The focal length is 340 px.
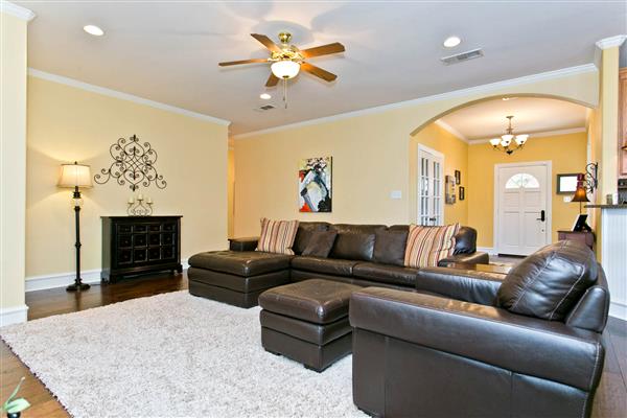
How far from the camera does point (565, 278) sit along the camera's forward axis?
131cm

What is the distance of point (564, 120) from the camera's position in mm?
6508

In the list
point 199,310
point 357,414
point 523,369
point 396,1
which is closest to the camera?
point 523,369

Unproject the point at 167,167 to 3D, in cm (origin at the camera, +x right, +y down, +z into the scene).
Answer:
(-244, -69, 566)

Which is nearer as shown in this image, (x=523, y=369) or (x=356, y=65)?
(x=523, y=369)

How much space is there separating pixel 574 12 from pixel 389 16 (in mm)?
1551

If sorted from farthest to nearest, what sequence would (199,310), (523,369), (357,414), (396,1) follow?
(199,310) → (396,1) → (357,414) → (523,369)

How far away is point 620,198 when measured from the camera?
11.6 feet

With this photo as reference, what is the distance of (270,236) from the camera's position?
460 centimetres

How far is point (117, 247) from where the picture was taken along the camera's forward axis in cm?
462

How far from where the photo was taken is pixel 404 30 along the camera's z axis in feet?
10.5

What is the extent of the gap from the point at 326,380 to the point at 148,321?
190cm

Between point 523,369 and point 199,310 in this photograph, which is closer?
point 523,369

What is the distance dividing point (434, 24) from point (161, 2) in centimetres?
237

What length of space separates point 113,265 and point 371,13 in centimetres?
439

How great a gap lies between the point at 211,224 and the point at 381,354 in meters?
5.29

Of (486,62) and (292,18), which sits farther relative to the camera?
(486,62)

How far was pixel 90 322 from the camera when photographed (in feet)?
10.0

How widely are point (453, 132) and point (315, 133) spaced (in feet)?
10.5

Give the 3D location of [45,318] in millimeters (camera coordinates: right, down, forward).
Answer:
(-2496, 1017, 3146)

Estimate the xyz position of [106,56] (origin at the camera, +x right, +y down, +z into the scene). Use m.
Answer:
(-2.33, -1.70, 3.79)

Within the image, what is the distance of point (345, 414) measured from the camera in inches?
68.0

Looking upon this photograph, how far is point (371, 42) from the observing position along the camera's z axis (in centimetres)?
342
